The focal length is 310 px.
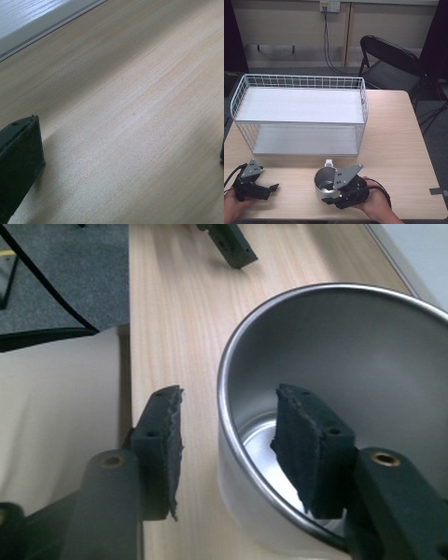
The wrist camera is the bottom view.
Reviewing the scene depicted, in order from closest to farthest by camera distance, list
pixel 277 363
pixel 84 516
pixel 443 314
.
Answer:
pixel 84 516 < pixel 443 314 < pixel 277 363

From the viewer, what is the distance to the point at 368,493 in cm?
6.3

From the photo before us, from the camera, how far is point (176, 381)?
204mm

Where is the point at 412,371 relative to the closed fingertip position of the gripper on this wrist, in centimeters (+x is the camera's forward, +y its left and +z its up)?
(0.4, -6.8, 1.4)

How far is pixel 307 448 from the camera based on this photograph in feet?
0.268

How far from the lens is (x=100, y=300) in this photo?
1.097m

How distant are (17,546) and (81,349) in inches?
11.76

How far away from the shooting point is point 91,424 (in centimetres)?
28.4

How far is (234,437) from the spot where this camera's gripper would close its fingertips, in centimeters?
3.3

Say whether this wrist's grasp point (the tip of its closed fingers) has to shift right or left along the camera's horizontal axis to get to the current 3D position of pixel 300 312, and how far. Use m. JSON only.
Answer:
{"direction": "right", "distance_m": 0.027}

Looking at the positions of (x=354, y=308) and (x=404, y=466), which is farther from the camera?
(x=354, y=308)

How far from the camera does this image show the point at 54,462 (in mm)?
268

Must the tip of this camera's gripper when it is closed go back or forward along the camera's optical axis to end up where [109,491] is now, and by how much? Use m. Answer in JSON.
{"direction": "back", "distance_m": 0.056}

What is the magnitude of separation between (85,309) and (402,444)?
115.3 centimetres

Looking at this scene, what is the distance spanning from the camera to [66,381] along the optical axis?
28.8cm

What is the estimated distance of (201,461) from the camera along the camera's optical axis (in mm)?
178

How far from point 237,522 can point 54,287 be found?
4.140ft

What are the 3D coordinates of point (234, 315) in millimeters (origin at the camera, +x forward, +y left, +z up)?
(235, -8, 59)

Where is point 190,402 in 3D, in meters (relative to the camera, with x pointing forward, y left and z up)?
(0.196, 0.022, -0.007)

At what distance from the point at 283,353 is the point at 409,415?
2.10 inches

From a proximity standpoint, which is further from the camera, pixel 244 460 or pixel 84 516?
pixel 244 460

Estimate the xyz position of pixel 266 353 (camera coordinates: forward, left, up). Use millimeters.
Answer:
(127, -17, 16)

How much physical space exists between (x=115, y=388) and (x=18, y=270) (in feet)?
4.074

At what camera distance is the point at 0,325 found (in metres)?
1.032

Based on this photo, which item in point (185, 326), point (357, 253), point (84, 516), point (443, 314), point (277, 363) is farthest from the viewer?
point (357, 253)

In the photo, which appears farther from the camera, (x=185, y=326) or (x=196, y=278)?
(x=196, y=278)

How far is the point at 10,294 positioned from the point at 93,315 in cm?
36.8
